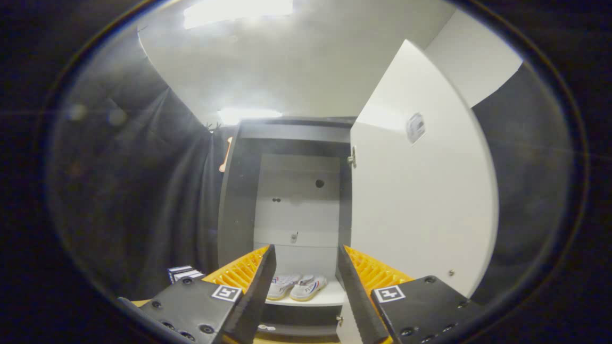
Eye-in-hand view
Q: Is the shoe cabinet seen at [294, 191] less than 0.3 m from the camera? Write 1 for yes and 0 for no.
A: 0
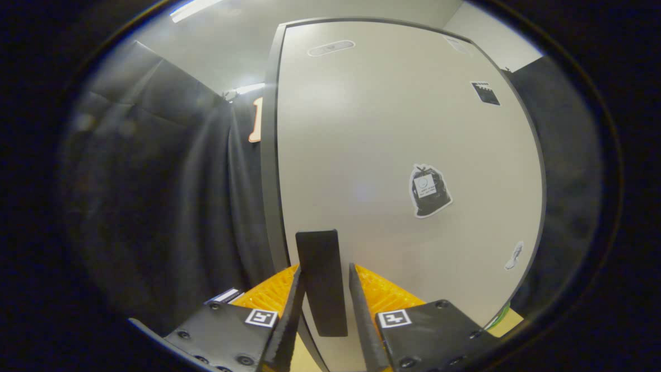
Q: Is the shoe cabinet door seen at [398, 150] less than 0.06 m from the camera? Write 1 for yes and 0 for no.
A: 0
